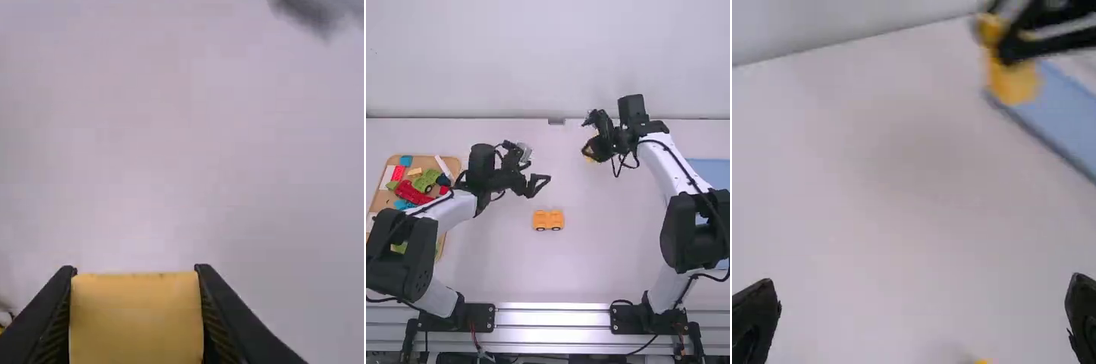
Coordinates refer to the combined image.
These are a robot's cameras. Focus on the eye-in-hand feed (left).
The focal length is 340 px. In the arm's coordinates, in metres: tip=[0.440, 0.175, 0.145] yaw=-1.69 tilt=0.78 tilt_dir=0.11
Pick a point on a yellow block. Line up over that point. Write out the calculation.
Yellow block: pixel (137, 322)
Spot straight below the gripper: (140, 284)
Offset right in the picture ≈ 0.003 m
Offset up in the picture ≈ -0.008 m
Picture right, in the arm's axes = (cos(yaw), sin(yaw)) = (cos(-1.69), sin(-1.69)) = (-0.119, -0.993)
Picture up, in the arm's axes = (-sin(yaw), cos(yaw)) = (0.993, -0.119)
Move = offset right × picture right + offset up × picture up = 0.003 × (-0.119, -0.993) + (-0.008) × (0.993, -0.119) = (-0.008, -0.002) m
Target = tip + move = (0.440, 0.175) + (-0.008, -0.002) = (0.432, 0.173) m
Length of the move = √((-0.008)² + (-0.002)²) = 0.008 m
Lined up before the move (within 0.02 m)? 0.008 < 0.02, so yes
